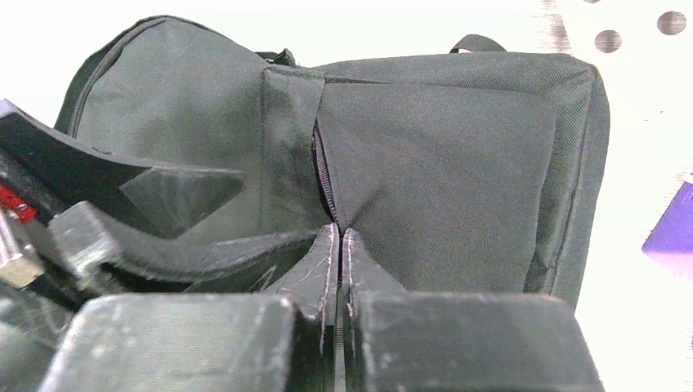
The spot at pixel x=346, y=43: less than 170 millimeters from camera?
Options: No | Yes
No
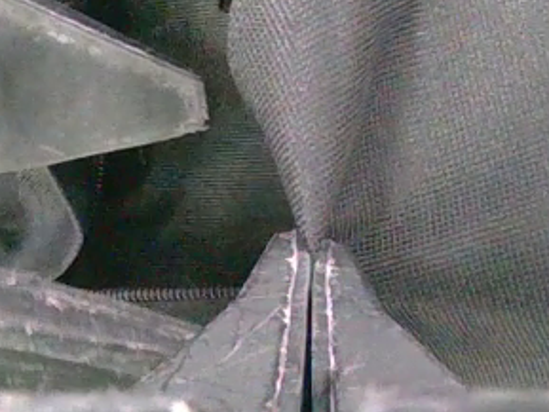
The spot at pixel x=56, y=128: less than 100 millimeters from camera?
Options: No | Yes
No
